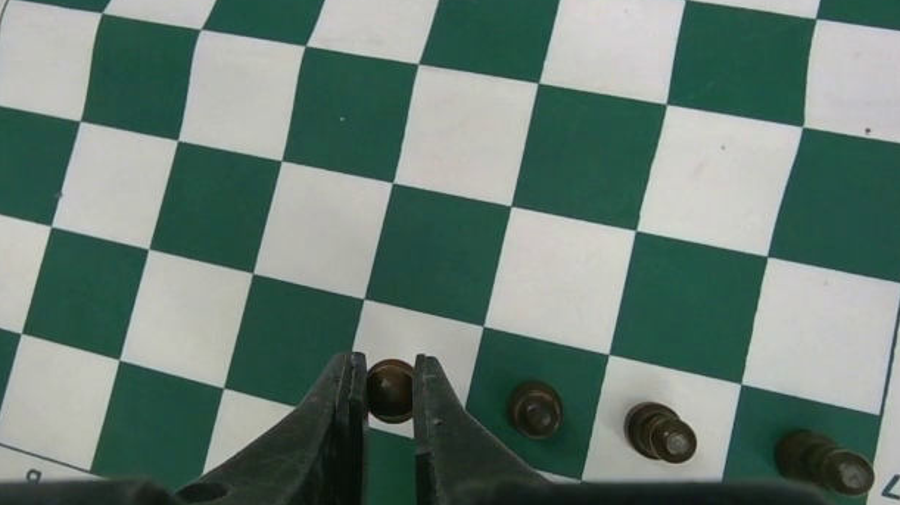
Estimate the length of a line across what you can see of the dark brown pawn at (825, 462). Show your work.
Actual size ≈ 2.5 cm
Edges: (776, 447), (873, 477)
Apparent size = √((873 - 776)² + (477 - 447)²) = 102 px
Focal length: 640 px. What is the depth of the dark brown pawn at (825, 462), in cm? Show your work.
Distance from the camera = focal length · actual size / apparent size = 640 · 2.5 / 102 = 15.7 cm
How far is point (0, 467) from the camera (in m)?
0.208
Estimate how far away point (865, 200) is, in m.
0.178
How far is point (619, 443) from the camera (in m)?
0.182
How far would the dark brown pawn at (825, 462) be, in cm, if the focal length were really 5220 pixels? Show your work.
Distance from the camera = focal length · actual size / apparent size = 5220 · 2.5 / 102 = 127.9 cm
